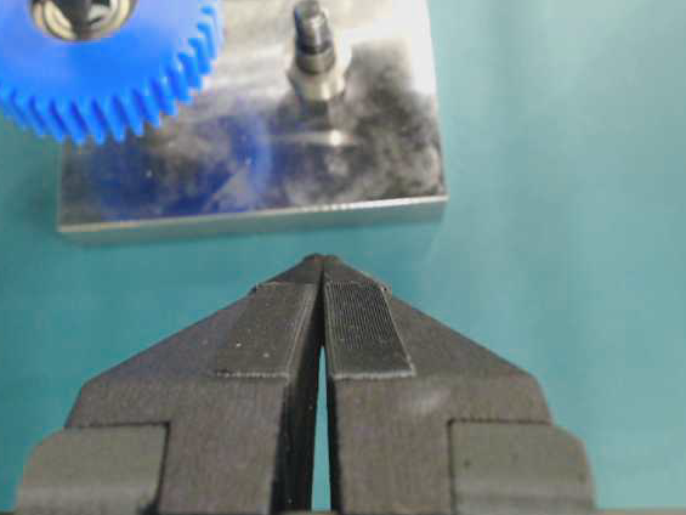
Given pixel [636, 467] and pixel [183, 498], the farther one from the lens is pixel [636, 467].
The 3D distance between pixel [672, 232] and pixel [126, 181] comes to 0.210 meters.
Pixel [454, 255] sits 0.301 meters from the camera.
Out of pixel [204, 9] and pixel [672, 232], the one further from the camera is pixel [672, 232].
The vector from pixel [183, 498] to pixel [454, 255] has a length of 0.235 meters.
